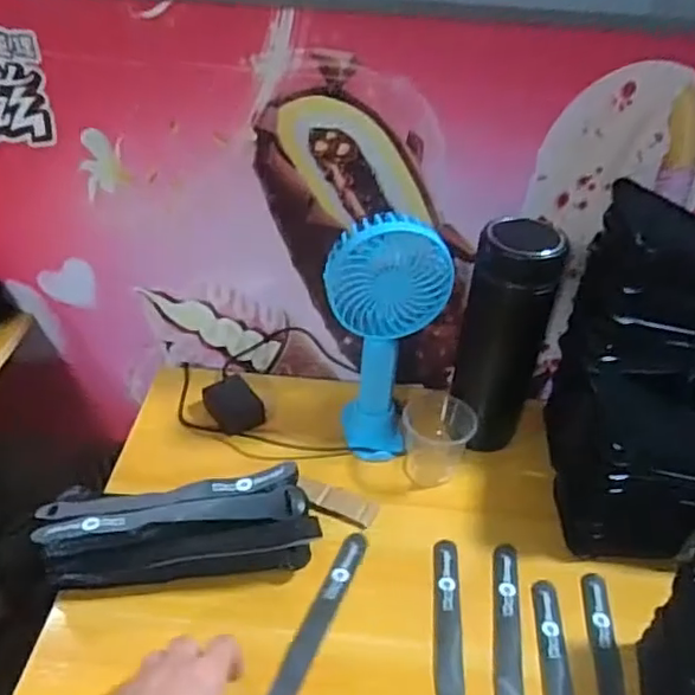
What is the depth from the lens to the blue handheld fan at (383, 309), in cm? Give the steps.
Edge pixels: (421, 221), (347, 448)
Physical size across the line of sight ≈ 20.6 cm
Size in pixels = √((421 − 347)² + (448 − 221)²) = 239 px
Focal length ≈ 680 px
Distance from the camera = focal length × physical size ÷ size in pixels = 680 × 20.6 ÷ 239 = 58.6 cm
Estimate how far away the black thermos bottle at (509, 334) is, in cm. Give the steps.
Edge pixels: (530, 218), (481, 451)
Physical size across the line of sight ≈ 21.1 cm
Size in pixels = √((530 − 481)² + (451 − 218)²) = 238 px
Distance from the camera = focal length × physical size ÷ size in pixels = 680 × 21.1 ÷ 238 = 60.3 cm
